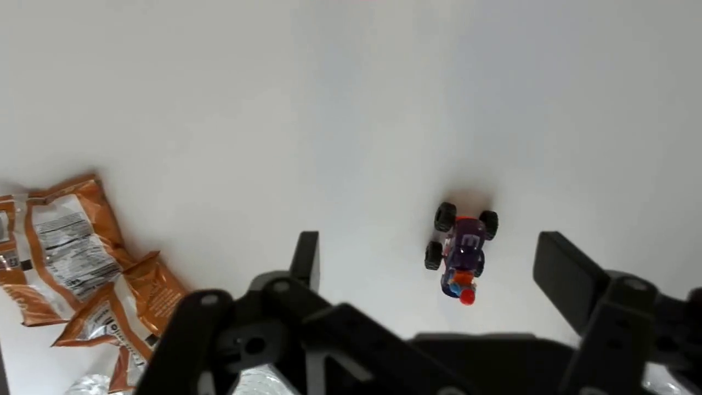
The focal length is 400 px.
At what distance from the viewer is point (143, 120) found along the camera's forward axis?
0.38 m

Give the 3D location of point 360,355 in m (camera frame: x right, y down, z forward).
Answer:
(0.002, 0.032, 0.082)

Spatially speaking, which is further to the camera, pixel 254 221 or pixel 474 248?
pixel 254 221

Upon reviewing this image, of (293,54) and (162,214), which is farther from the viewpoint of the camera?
(162,214)

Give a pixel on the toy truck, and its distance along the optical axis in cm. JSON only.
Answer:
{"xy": [466, 242], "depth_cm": 35.3}

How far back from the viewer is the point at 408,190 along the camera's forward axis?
383mm

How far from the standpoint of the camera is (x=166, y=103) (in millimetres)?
369

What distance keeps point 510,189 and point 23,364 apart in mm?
615

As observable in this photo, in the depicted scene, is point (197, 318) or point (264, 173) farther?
point (264, 173)

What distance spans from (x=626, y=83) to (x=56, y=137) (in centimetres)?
51.8

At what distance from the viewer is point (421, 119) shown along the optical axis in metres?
0.36

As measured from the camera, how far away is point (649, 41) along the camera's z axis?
1.055 feet

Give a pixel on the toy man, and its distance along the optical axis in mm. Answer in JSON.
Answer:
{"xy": [464, 283], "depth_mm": 358}

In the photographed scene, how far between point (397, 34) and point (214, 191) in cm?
22.5

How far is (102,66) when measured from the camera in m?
0.36

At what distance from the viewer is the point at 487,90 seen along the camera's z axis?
1.130 feet

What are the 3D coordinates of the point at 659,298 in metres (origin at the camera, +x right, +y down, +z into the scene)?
(0.086, 0.028, 0.113)

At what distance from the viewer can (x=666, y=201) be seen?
0.37 m

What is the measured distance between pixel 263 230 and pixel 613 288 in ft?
1.11
